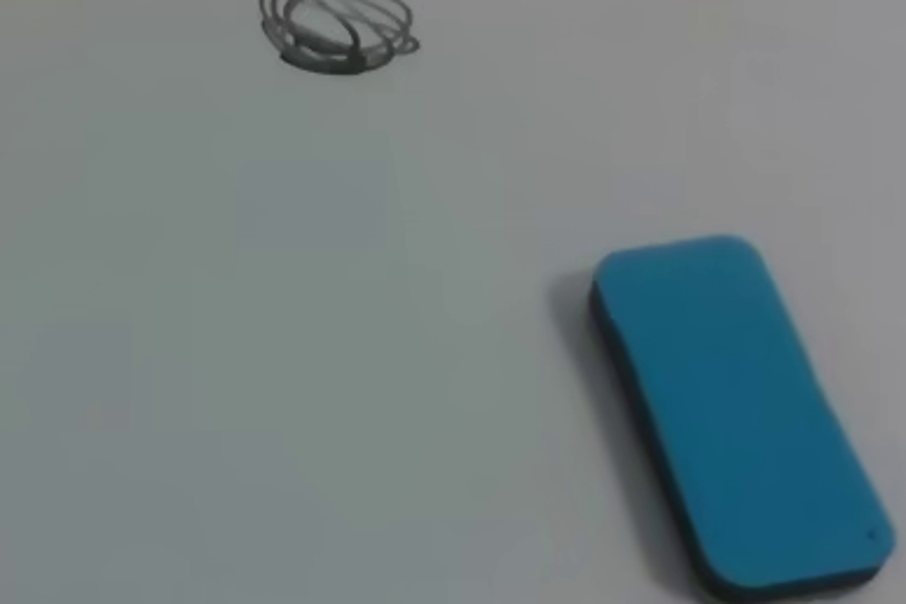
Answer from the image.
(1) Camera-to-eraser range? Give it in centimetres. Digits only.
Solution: 45.5
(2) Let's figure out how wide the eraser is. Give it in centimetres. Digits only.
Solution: 5.9
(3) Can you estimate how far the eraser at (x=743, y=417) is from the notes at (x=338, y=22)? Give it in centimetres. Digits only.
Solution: 23.2
